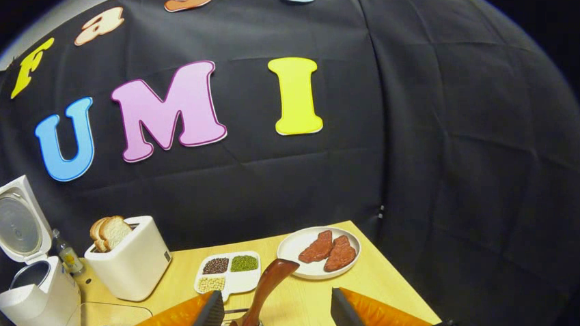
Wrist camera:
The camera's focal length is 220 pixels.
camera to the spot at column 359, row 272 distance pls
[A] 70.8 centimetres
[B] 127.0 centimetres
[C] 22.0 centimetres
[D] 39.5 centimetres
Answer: [D]
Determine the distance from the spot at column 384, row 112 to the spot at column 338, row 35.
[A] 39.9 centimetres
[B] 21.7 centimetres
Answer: [A]
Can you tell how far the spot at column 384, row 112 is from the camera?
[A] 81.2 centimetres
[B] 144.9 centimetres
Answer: [A]
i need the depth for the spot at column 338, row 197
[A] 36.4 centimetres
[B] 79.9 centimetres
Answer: [B]
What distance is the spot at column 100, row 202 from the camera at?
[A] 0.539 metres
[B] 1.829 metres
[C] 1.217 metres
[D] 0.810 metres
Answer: [A]
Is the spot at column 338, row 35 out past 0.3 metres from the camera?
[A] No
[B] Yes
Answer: [B]
